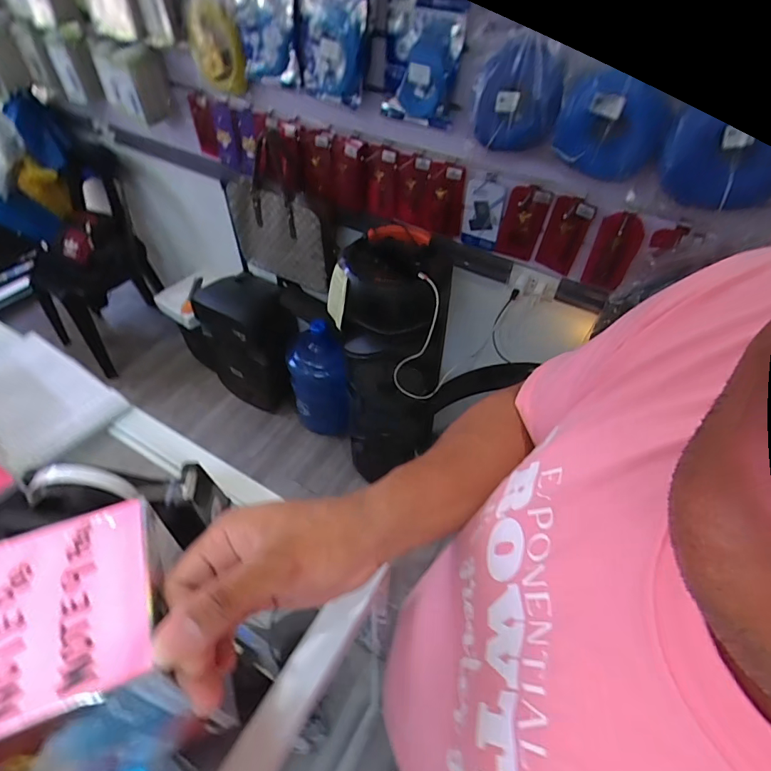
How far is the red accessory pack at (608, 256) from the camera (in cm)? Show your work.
Endpoints: (630, 212), (600, 290)
Physical span ≈ 17.9 cm
Apparent span = √((630 − 600)² + (290 − 212)²) = 84 px
Focal length ≈ 450 px
Distance = focal length × physical span / apparent span = 450 × 17.9 / 84 = 95.9 cm
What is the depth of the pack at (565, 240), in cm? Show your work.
Endpoints: (580, 198), (547, 268)
Physical span ≈ 17.4 cm
Apparent span = √((580 − 547)² + (268 − 198)²) = 77 px
Distance = focal length × physical span / apparent span = 450 × 17.4 / 77 = 101.7 cm
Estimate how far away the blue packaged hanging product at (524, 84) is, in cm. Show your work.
Endpoints: (519, 34), (518, 151)
Physical span ≈ 23.0 cm
Apparent span = √((519 − 518)² + (151 − 34)²) = 117 px
Distance = focal length × physical span / apparent span = 450 × 23.0 / 117 = 88.5 cm
